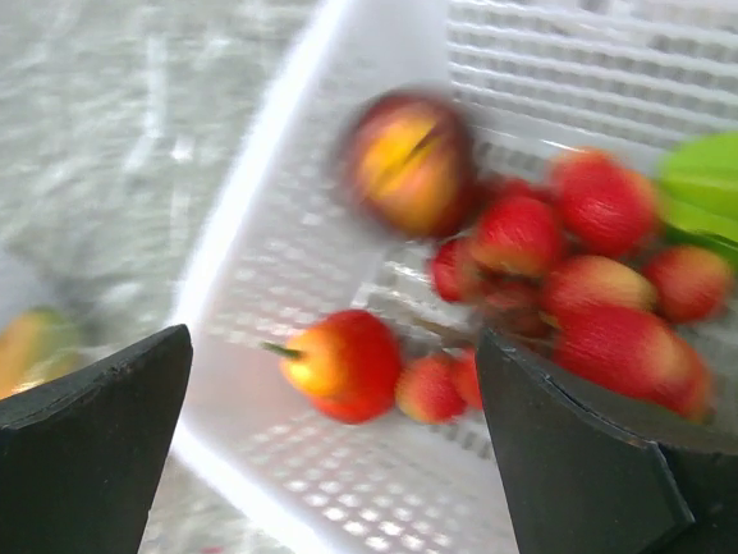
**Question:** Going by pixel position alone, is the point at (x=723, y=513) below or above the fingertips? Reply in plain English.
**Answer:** The point at (x=723, y=513) appears below the fingertips in the picture.

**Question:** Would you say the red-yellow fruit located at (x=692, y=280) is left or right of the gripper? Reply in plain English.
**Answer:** Relative to my fingers, the red-yellow fruit located at (x=692, y=280) is on my right.

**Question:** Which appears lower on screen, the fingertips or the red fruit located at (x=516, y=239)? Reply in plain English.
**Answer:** In the picture, the fingertips appear lower than the red fruit located at (x=516, y=239).

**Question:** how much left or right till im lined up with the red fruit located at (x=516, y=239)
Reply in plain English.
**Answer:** The off-center distance of the red fruit located at (x=516, y=239) from the gripper centerline is 3.1 inches right.

